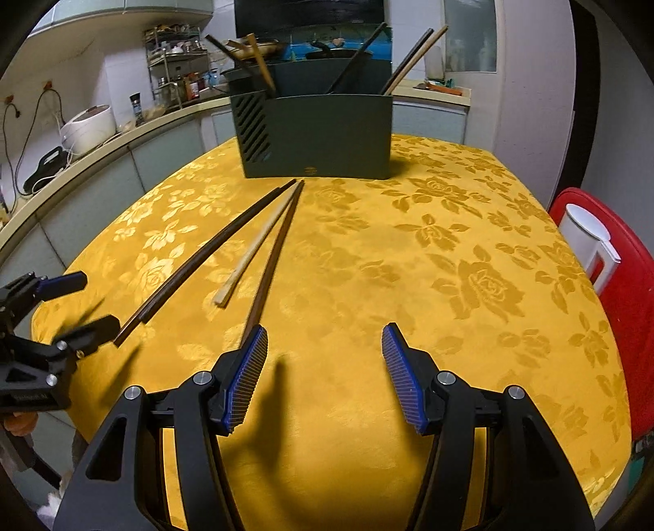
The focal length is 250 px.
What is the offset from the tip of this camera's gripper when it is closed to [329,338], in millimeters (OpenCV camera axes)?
(2, 6, 18)

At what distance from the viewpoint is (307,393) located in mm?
123

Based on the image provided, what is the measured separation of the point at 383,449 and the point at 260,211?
0.24 meters

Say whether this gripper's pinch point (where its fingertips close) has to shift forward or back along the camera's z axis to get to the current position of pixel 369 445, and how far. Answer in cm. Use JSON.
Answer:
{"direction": "back", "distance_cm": 3.0}

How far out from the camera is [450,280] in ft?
0.58

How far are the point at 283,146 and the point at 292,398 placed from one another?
292mm

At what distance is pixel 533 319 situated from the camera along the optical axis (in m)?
0.14

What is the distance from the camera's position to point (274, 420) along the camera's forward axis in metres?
0.11

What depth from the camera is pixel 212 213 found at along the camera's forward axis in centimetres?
27.1

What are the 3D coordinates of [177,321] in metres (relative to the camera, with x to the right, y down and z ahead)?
(-0.108, 0.039, 0.159)

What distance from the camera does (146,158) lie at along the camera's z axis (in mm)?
711

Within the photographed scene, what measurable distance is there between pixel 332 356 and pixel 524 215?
30.4 cm

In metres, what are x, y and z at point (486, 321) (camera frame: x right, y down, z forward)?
(0.112, 0.037, 0.146)

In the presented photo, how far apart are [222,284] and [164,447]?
127mm

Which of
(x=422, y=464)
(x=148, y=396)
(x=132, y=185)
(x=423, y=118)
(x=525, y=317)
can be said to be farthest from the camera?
(x=423, y=118)

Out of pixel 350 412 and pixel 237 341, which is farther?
pixel 237 341

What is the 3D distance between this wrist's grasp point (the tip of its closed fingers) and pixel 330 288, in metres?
0.05

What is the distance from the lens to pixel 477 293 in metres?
0.16

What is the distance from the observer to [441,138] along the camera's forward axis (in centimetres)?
83.9

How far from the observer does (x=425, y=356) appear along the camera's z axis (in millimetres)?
90

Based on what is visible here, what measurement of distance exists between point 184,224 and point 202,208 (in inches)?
1.43

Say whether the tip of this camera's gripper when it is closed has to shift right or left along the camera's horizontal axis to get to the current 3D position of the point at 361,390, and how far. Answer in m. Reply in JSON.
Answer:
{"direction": "right", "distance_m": 0.018}

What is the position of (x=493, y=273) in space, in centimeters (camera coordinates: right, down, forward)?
(14.3, 0.4, 17.8)

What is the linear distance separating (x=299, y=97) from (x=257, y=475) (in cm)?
34.4

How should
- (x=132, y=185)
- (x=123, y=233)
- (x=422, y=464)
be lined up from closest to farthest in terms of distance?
(x=422, y=464) < (x=123, y=233) < (x=132, y=185)

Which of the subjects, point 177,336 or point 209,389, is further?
point 177,336

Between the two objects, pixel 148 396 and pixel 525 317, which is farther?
pixel 525 317
